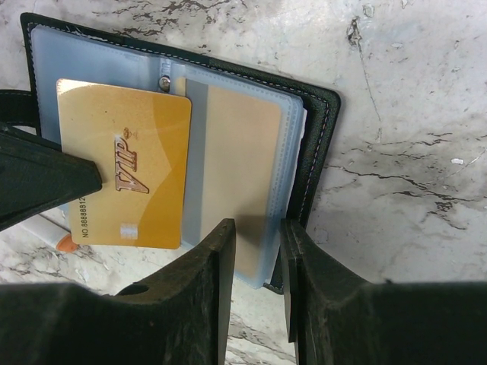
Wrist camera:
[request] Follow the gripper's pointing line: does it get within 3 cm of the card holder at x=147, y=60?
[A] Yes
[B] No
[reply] [B]
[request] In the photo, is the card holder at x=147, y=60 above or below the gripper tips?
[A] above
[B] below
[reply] [A]
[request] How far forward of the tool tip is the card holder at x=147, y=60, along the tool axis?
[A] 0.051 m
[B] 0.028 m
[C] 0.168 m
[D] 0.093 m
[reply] [A]
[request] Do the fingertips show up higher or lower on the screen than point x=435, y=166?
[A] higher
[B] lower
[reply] [B]
